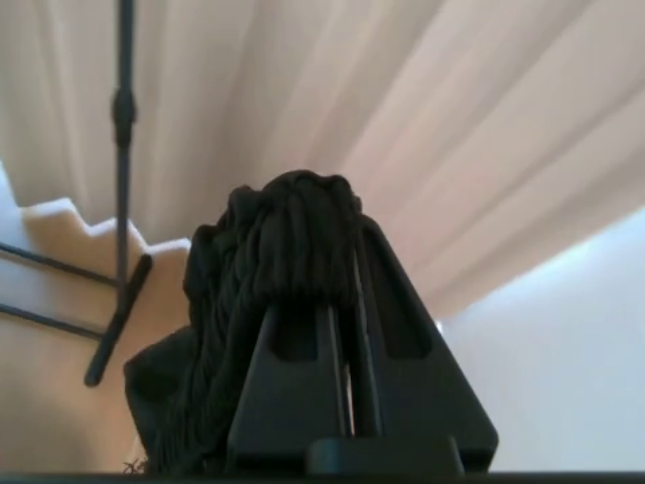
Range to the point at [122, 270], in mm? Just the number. 954
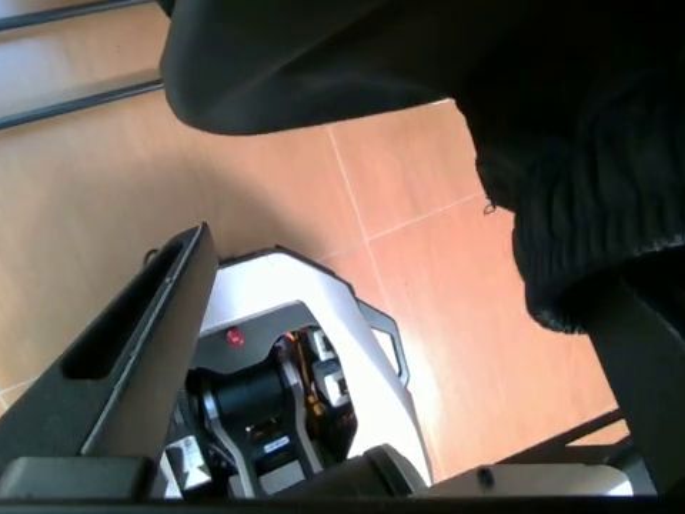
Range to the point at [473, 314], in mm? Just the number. 1302
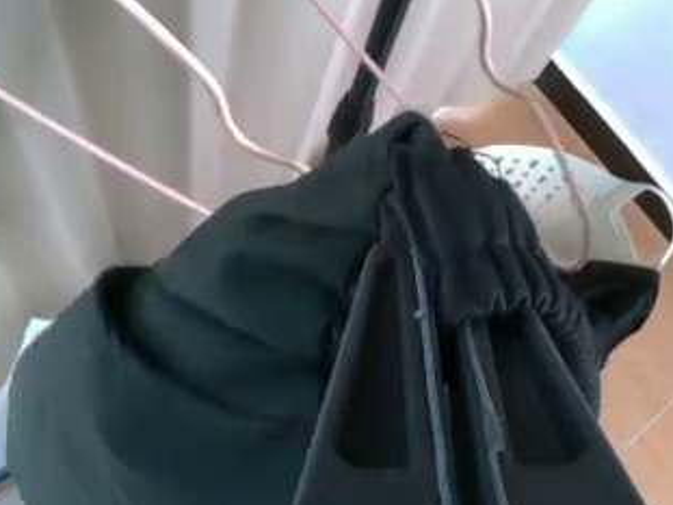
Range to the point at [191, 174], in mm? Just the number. 1040
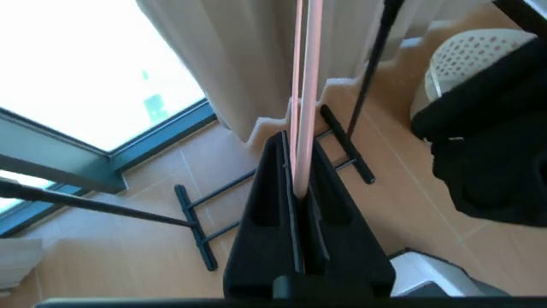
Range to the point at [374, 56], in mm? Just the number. 643
